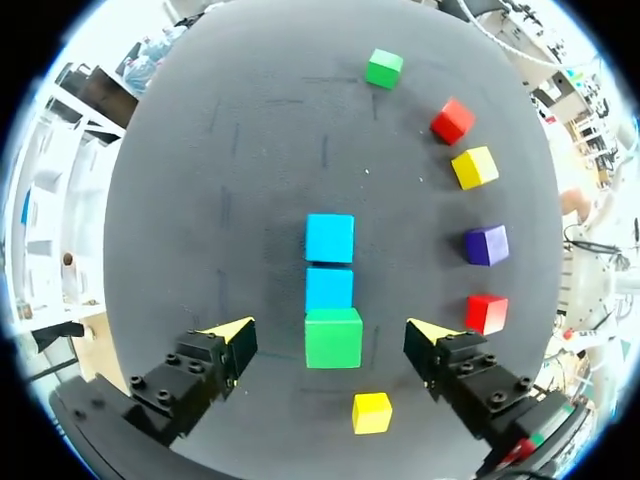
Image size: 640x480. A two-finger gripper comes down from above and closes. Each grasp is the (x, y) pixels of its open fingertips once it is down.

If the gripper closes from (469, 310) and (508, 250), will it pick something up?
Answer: No

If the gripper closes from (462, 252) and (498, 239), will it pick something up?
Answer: Yes

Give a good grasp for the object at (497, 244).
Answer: [[479, 277], [480, 214]]

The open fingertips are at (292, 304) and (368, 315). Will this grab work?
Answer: Yes

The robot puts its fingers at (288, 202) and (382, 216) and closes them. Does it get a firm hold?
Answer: No

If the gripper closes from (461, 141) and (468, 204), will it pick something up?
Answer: No

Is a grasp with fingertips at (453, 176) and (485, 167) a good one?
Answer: Yes

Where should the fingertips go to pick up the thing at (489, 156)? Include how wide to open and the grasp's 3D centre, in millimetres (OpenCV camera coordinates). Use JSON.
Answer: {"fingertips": [[456, 206], [477, 141]], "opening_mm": 90, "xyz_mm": [135, -72, 163]}

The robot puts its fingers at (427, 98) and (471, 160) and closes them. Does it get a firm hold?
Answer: No

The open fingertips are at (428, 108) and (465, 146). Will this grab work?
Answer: Yes

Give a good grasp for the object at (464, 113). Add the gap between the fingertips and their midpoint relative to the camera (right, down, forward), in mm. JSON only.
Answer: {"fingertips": [[427, 109], [467, 143]], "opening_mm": 53, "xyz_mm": [120, -120, 164]}

